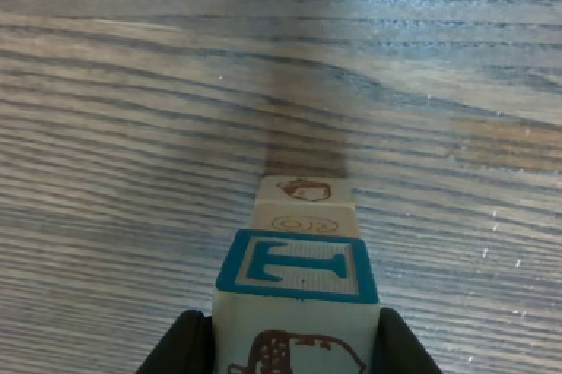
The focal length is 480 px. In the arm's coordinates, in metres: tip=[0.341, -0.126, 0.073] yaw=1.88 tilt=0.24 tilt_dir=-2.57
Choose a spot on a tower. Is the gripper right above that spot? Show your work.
Tower: pixel (304, 211)
Where the gripper would land: (271, 338)
Error right in the image ≈ 0.006 m
Error up in the image ≈ 0.012 m
Image right, in the arm's axes = (cos(yaw), sin(yaw)) = (cos(1.88), sin(1.88)) = (-0.304, 0.953)
Image up, in the arm's axes = (-sin(yaw), cos(yaw)) = (-0.953, -0.304)
Move = error right × image right + error up × image up = 0.006 × (-0.304, 0.953) + 0.012 × (-0.953, -0.304) = (-0.013, 0.002) m
New position = tip + move = (0.341, -0.126) + (-0.013, 0.002) = (0.328, -0.124) m
Length of the move = √((-0.013)² + 0.002²) = 0.013 m
Lined up (within 0.02 m)? 0.013 < 0.02, so yes
